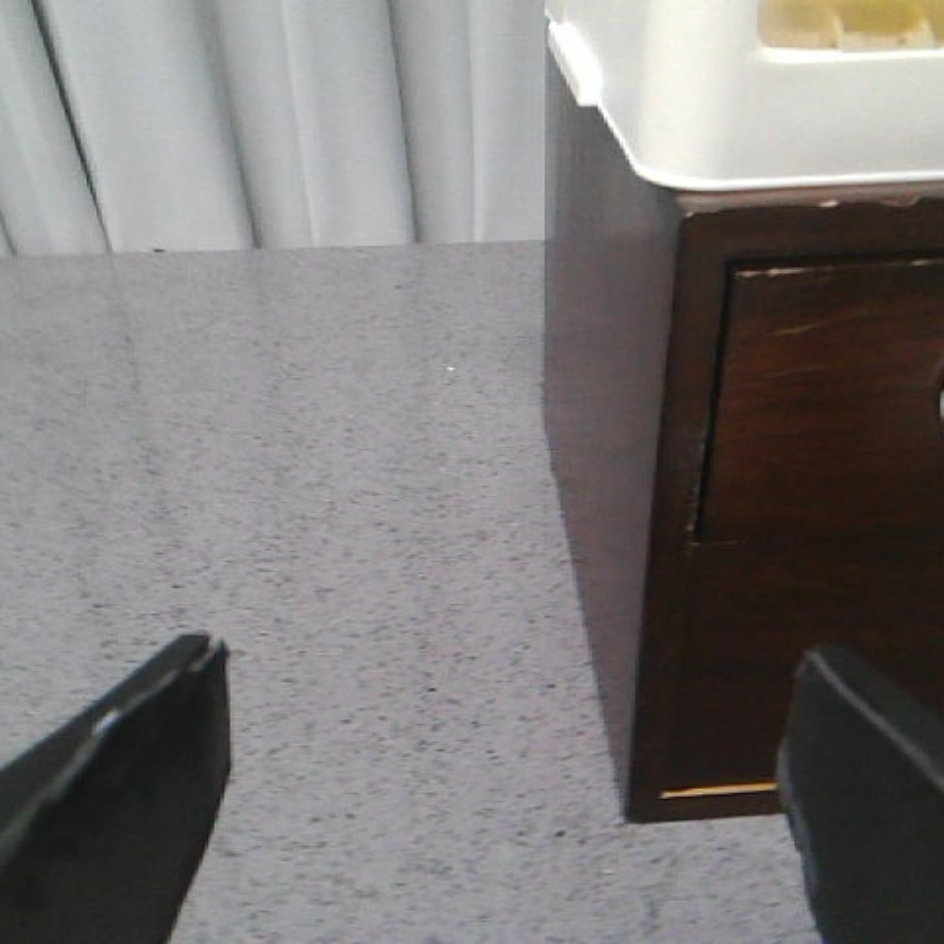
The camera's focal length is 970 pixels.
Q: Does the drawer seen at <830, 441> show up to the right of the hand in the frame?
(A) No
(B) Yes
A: B
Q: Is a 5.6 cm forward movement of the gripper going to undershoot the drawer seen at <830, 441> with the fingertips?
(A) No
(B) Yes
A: B
